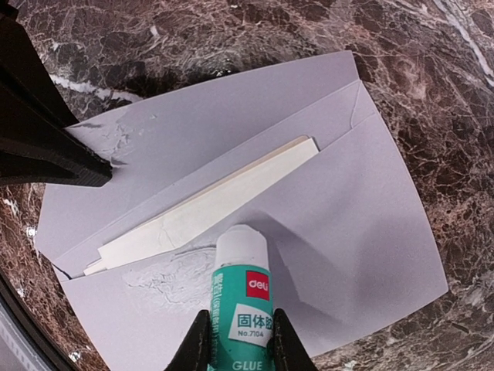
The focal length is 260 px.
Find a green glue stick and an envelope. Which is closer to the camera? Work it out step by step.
Green glue stick: pixel (242, 293), depth ≈ 8.3 cm
Envelope: pixel (356, 266), depth ≈ 10.7 cm
Compare the depths: 8.3 < 10.7
Answer: green glue stick
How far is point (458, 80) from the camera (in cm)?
8.9
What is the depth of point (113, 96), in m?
0.132
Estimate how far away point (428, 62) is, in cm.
9.2
